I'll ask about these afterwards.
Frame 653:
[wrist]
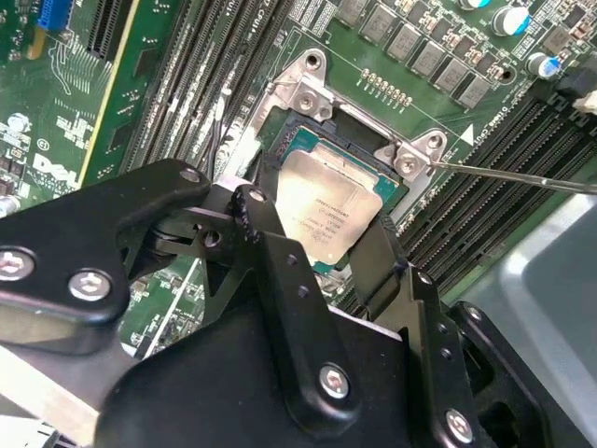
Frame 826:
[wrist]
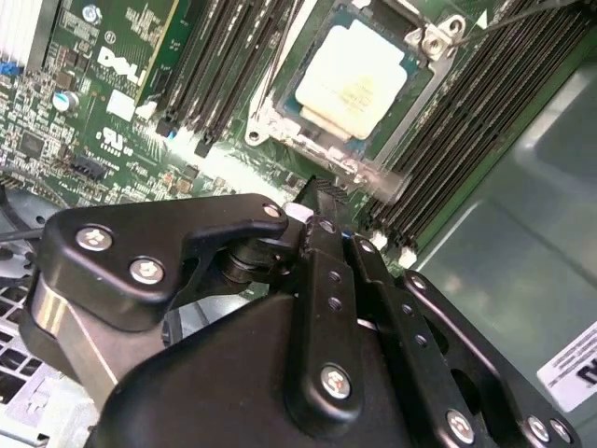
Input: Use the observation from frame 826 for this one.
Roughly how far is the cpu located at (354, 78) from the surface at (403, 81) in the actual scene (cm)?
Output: 2.4 centimeters.
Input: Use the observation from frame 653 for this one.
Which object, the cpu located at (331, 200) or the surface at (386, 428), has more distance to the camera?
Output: The cpu located at (331, 200).
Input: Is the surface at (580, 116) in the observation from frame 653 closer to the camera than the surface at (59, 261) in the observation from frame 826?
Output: Nope.
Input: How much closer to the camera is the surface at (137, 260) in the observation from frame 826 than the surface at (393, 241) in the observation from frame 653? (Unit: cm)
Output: 6.7 centimeters.
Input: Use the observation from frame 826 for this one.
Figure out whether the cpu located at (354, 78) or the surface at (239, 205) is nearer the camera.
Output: The surface at (239, 205).
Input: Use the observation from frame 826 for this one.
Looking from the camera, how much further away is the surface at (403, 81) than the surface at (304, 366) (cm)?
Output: 11.3 centimeters.
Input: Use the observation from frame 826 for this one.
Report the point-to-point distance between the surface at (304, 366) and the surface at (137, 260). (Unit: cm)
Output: 3.8 centimeters.
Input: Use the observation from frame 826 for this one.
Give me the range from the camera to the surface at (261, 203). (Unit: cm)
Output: 11.9 centimeters.
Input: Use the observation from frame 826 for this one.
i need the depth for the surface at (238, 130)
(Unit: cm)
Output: 19.6 centimeters.
